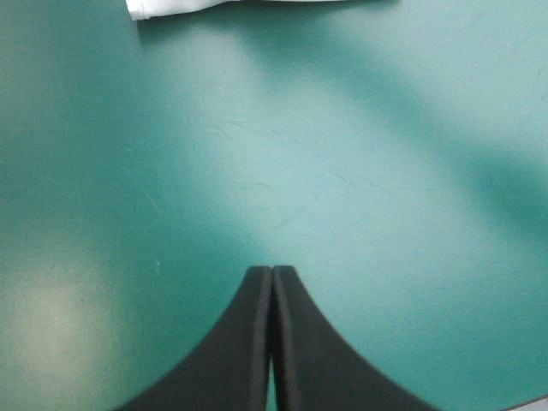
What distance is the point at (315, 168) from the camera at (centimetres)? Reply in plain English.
I'd say 32.4cm.

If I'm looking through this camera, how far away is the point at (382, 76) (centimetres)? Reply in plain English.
It's about 33.8cm away.

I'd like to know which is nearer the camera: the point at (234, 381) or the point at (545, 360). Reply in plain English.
the point at (234, 381)

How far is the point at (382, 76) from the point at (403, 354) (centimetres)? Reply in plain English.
It's about 21.2cm.

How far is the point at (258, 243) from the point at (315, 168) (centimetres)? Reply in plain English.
Estimated: 7.2cm.

